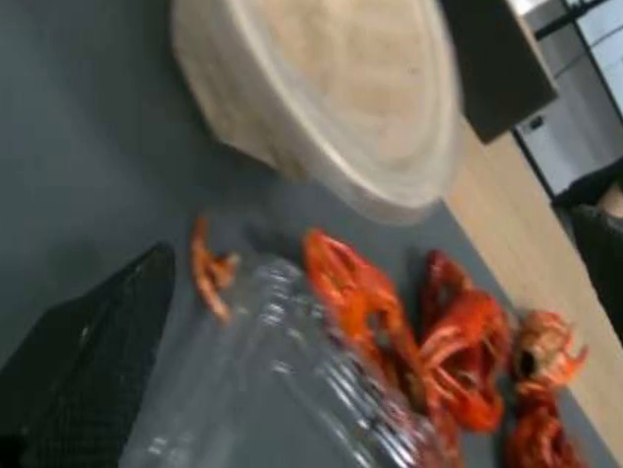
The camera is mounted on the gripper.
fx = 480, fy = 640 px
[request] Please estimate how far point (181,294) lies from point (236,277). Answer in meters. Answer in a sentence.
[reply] Point (181,294) and point (236,277) sit about 0.019 m from each other.
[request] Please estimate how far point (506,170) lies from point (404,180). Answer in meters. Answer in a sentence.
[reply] Point (506,170) and point (404,180) sit about 0.393 m from each other.
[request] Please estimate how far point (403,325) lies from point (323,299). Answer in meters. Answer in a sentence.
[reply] Point (403,325) and point (323,299) sit about 0.044 m from each other.
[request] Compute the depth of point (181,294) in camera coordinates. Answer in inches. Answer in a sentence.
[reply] The camera is separated from point (181,294) by 6.2 in.
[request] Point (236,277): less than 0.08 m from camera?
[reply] No.
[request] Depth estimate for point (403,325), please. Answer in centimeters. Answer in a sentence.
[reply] Point (403,325) lies at roughly 20.8 cm from the camera.
